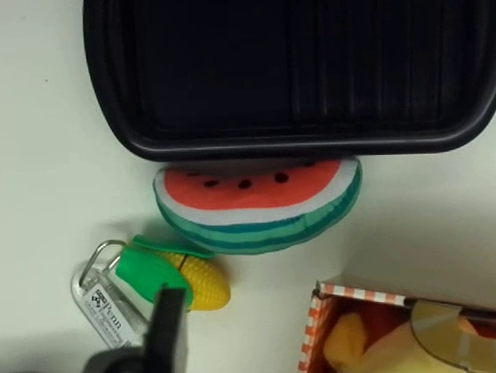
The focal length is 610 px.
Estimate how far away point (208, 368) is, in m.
0.453
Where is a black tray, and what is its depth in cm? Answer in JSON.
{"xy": [289, 43], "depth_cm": 38.9}
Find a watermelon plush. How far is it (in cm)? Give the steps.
Position in the image: (255, 213)
Edges: (161, 214), (353, 203)
Size in the image = √((353 - 161)² + (214 - 203)²) = 192 px
True size ≈ 12.2 cm
Distance from the camera = focal length · true size / size in the image = 610 · 12.2 / 192 = 38.8 cm
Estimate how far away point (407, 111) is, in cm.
38.5
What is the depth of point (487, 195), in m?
0.395
